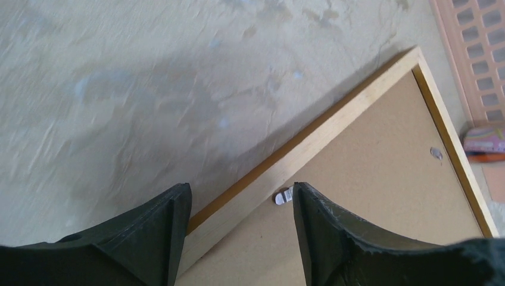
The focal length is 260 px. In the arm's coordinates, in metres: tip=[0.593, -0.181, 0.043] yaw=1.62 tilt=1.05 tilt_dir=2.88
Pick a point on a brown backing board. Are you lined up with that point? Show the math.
Brown backing board: at (376, 171)
Going straight down, the gripper lands at: (235, 188)
Error right in the image ≈ 0.134 m
Error up in the image ≈ 0.013 m
Image right, in the arm's axes = (cos(yaw), sin(yaw)) = (cos(1.62), sin(1.62)) = (-0.049, 0.999)
Image up, in the arm's axes = (-sin(yaw), cos(yaw)) = (-0.999, -0.049)
Move = error right × image right + error up × image up = 0.134 × (-0.049, 0.999) + 0.013 × (-0.999, -0.049) = (-0.020, 0.133) m
New position = tip + move = (0.593, -0.181) + (-0.020, 0.133) = (0.573, -0.048) m
Length of the move = √((-0.020)² + 0.133²) = 0.134 m
Lined up (within 0.02 m)? 0.134 ≥ 0.02, so no
